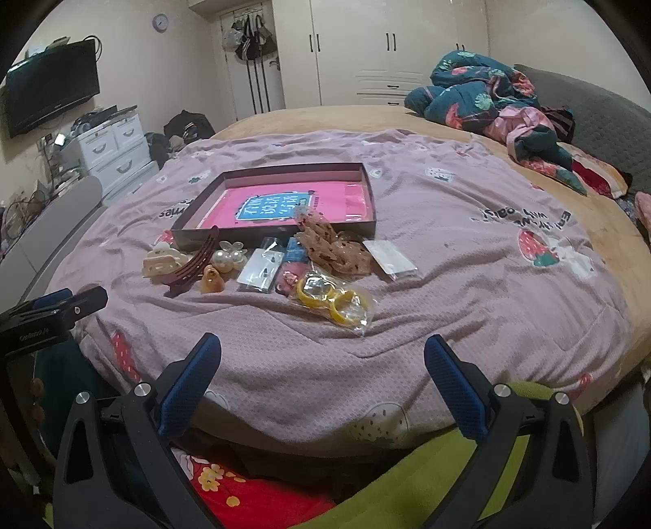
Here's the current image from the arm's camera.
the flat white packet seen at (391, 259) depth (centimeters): 27.9
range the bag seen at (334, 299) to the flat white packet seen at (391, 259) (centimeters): 8.9
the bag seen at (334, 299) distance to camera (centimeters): 23.8
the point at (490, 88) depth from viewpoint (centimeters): 77.7
